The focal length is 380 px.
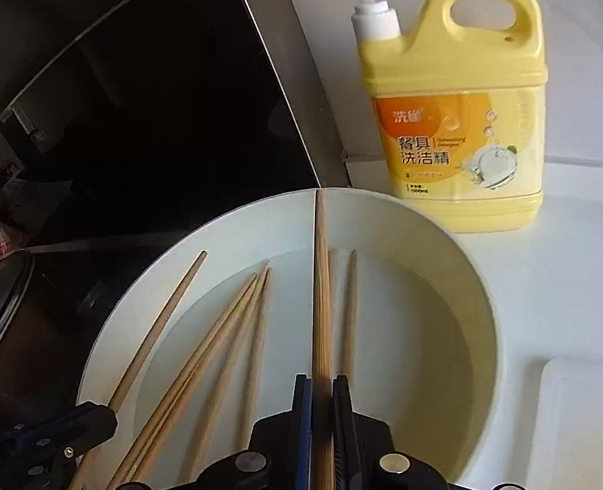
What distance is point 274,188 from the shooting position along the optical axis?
372 mm

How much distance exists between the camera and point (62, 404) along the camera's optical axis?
9.35 inches

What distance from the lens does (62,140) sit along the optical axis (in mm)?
430

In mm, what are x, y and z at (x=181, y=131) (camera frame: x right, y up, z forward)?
(-120, 116, 354)

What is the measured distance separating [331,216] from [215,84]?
155 mm

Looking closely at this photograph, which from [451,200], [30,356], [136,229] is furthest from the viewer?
[136,229]

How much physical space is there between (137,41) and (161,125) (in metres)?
0.096

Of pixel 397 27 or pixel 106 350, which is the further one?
pixel 106 350

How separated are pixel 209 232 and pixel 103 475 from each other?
213 mm

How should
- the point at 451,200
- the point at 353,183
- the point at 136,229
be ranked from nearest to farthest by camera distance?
1. the point at 451,200
2. the point at 353,183
3. the point at 136,229

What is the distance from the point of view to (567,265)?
0.259 meters

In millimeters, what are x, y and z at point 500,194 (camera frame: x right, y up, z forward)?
(161, 47, 277)

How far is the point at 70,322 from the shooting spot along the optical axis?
0.285m

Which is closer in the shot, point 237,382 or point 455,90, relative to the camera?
point 455,90

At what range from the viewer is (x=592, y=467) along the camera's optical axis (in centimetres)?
14.0

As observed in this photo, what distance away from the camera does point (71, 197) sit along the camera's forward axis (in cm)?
52.3

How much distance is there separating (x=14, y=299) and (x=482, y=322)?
1.030 ft

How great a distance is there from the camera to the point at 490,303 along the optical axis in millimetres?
174

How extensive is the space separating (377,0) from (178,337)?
1.138 ft

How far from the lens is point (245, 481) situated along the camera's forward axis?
0.065 metres

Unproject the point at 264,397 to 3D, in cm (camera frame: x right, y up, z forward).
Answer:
(-2.6, -10.4, 24.3)

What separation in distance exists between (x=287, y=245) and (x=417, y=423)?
0.191 metres

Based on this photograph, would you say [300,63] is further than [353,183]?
No
